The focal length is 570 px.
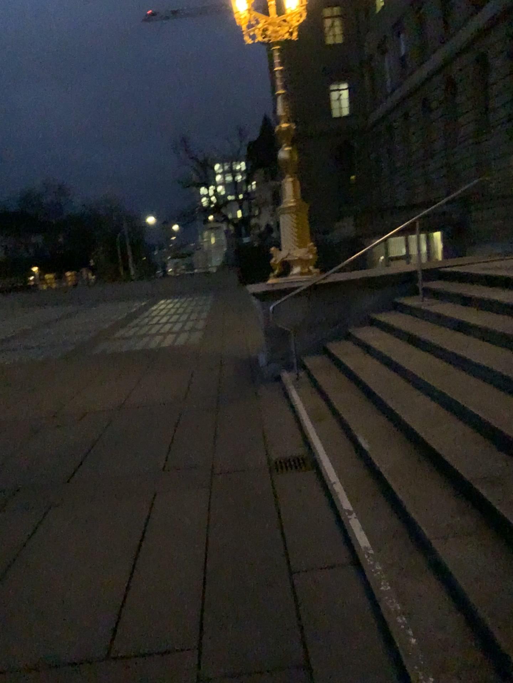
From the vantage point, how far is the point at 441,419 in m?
3.59

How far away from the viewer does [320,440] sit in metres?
4.34

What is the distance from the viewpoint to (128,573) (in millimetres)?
2945

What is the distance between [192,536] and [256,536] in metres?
0.37

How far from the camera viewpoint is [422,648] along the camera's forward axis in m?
2.07

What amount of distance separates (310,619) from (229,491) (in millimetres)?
1432

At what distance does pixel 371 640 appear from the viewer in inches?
90.1

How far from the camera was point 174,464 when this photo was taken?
14.3ft

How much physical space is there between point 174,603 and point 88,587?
493mm

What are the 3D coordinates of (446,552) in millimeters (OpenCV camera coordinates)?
(816, 934, 2436)

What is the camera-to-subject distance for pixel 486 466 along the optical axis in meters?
2.88

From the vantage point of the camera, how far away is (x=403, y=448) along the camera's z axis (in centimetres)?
354

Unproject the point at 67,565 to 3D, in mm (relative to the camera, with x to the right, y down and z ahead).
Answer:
(-1015, 1250, 3070)

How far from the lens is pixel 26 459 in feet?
15.5

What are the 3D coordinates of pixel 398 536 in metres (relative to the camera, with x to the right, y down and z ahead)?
(0.71, 1.00, 2.82)

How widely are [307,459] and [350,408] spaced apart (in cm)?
65
